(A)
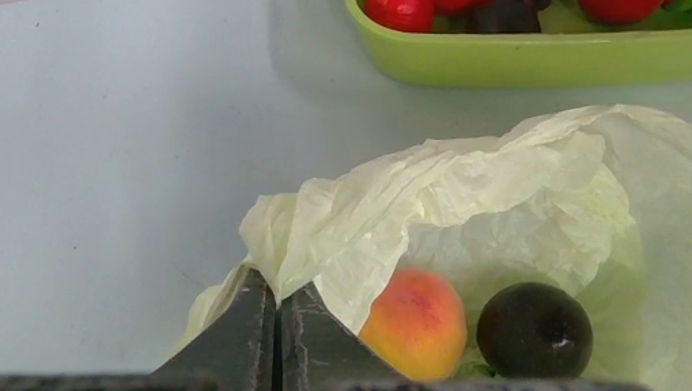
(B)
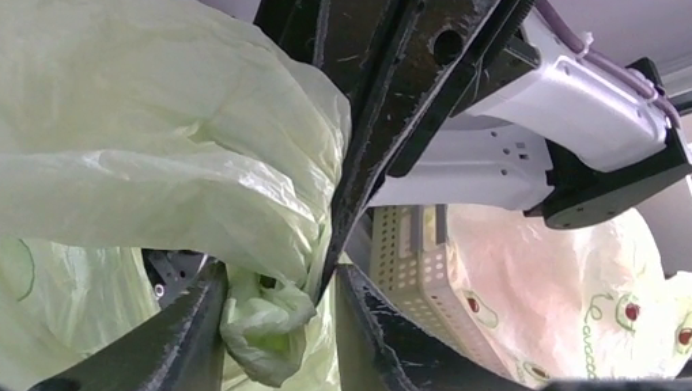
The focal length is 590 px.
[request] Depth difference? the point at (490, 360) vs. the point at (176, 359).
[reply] 65.5 centimetres farther.
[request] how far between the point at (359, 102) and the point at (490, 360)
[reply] ~65.0 centimetres
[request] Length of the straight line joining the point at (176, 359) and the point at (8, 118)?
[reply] 6.7 centimetres or so.
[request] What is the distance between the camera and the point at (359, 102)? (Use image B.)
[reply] It's about 15.6 centimetres away.
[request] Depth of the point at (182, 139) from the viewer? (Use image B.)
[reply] 13.1 centimetres or so.
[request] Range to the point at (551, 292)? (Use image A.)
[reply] It's roughly 36.7 centimetres from the lens.
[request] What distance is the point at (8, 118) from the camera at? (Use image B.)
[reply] Around 11.4 centimetres.
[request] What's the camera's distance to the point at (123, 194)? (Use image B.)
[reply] I'd say 11.4 centimetres.
